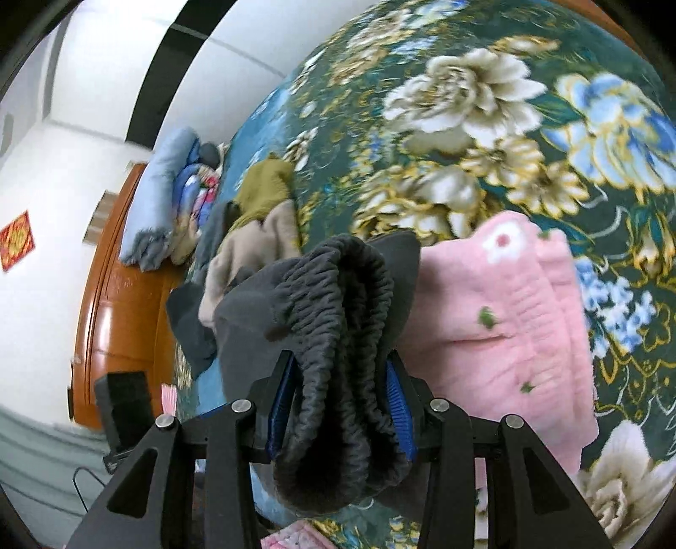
> I'd like the distance from the camera to point [211, 180]. (Unit: cm)
128.4 centimetres
> Locate the wooden headboard with one point.
[114, 320]
